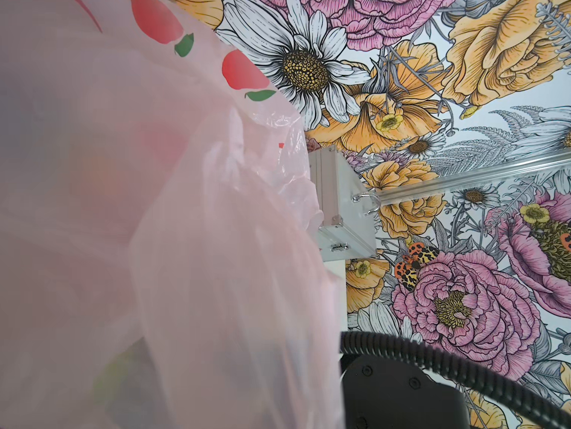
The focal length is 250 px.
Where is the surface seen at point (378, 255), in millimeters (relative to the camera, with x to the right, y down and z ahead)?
(336, 135, 895)

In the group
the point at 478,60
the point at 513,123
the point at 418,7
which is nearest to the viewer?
the point at 418,7

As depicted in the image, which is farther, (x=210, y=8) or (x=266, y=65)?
(x=266, y=65)

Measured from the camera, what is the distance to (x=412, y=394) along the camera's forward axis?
0.140 metres

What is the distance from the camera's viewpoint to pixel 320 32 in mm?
448

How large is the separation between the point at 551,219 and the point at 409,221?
366 millimetres

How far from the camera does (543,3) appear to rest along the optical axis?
384mm

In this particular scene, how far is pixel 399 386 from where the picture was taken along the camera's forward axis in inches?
5.65

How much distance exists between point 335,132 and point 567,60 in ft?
1.564

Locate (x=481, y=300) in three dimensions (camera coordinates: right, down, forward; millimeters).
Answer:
(556, 226, 693)

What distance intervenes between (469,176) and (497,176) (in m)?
0.076

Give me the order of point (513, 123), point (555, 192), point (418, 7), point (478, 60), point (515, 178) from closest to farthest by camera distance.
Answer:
point (418, 7), point (478, 60), point (513, 123), point (555, 192), point (515, 178)

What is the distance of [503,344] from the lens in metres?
0.640

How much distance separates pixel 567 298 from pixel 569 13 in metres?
0.597

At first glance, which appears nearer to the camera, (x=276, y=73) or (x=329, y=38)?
(x=329, y=38)

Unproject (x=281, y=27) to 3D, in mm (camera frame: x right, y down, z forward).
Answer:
(-7, -313, 447)

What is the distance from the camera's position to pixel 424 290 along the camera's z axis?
78.0 centimetres

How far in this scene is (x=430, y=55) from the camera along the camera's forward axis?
0.470m

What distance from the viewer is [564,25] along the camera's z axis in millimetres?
408

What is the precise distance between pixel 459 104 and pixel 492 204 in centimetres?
36.6

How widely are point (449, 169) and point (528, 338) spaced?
471 millimetres

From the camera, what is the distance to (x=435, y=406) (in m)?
0.134

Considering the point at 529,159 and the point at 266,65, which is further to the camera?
the point at 529,159
